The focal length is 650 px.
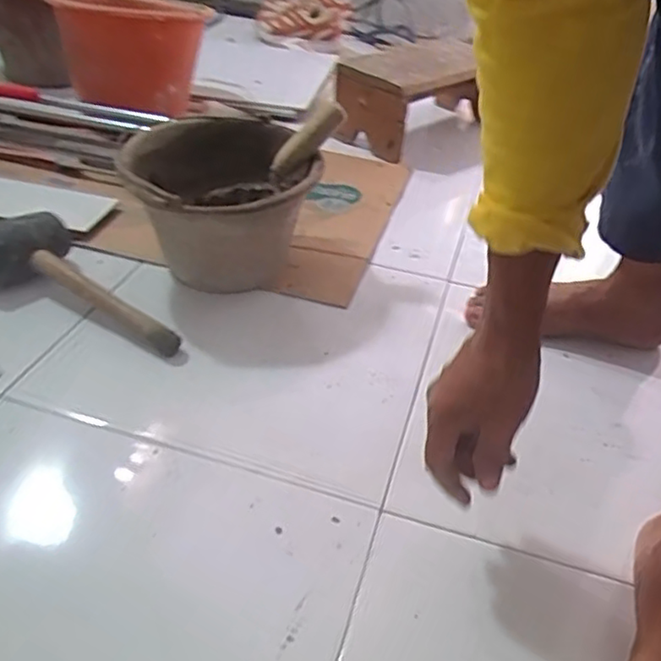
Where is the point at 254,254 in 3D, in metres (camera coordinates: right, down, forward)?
(-0.093, -0.093, 0.794)

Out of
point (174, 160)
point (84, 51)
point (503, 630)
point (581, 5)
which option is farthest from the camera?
point (84, 51)

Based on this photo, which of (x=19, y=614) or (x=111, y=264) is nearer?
(x=19, y=614)

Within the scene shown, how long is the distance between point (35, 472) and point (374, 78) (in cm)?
83.4

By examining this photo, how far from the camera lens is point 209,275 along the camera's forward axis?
801 mm

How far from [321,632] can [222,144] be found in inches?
26.17

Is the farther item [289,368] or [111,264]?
[111,264]

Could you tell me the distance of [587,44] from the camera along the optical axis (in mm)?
379

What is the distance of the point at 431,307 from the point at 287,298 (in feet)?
0.617

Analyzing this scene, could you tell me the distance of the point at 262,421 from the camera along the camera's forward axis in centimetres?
67.1

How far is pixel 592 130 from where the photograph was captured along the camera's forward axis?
40.5 cm

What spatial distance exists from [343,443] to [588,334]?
14.16 inches

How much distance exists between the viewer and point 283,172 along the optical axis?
842mm

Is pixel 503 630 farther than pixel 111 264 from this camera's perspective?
No

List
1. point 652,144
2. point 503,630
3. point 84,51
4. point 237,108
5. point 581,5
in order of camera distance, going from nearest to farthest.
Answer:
point 581,5, point 503,630, point 652,144, point 84,51, point 237,108

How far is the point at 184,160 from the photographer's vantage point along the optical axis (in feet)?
2.881

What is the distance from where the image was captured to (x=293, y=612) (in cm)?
50.9

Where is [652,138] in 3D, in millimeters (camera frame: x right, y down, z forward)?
(289, -172, 569)

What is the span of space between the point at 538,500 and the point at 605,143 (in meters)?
0.342

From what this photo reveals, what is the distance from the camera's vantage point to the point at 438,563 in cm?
55.1

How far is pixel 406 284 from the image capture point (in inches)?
34.78

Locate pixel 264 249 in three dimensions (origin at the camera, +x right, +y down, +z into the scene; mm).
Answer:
(-81, -100, 804)

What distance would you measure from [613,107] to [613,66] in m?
0.027
